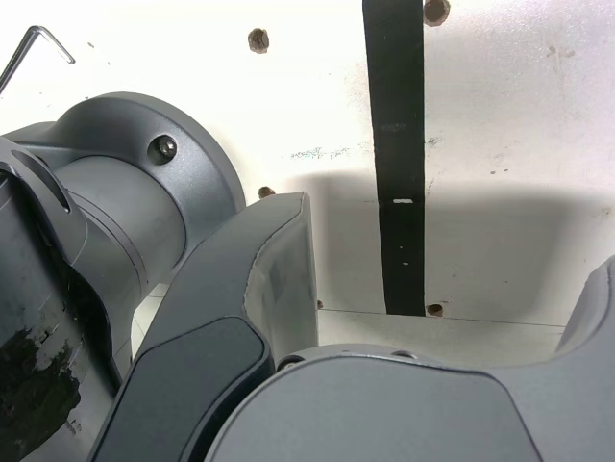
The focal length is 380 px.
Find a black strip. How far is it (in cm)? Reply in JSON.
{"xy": [400, 154], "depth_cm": 15.3}
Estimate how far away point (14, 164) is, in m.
0.100
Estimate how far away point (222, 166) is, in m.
0.170
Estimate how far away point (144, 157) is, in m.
0.161
